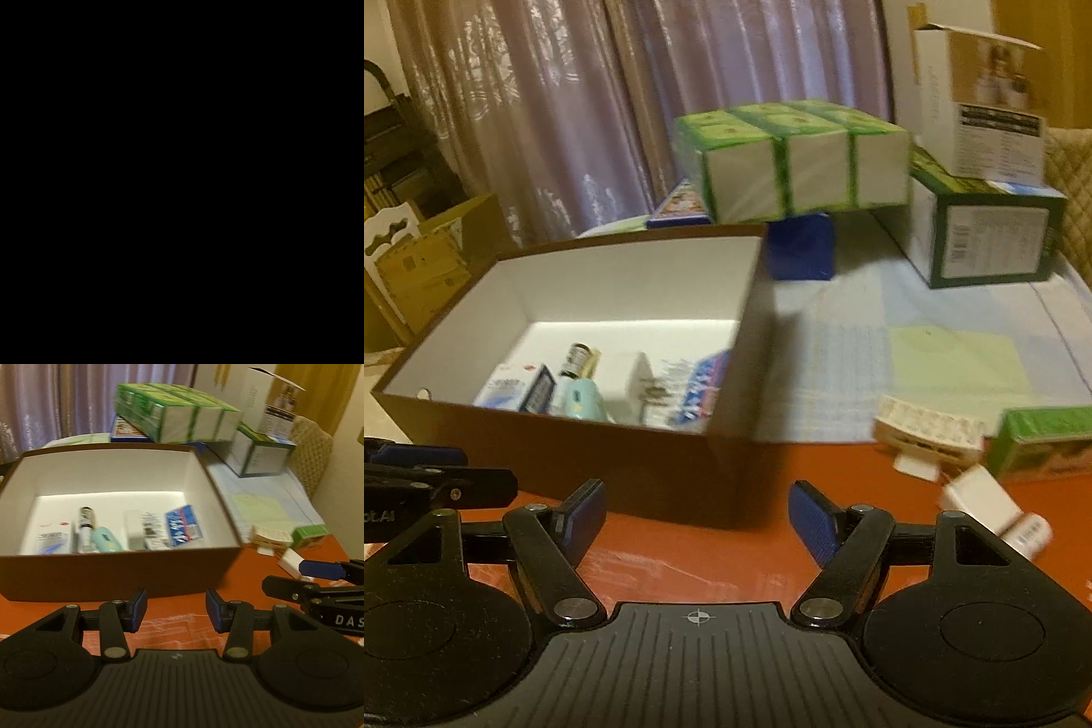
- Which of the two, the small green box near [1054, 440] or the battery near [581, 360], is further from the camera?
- The battery
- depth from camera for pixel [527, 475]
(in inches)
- Approx. 11.9 inches
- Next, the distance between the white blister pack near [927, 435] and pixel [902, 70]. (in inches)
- Approx. 46.4 inches
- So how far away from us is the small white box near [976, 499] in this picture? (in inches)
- Approx. 9.6 inches
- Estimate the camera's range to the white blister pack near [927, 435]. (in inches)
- Approx. 10.8 inches
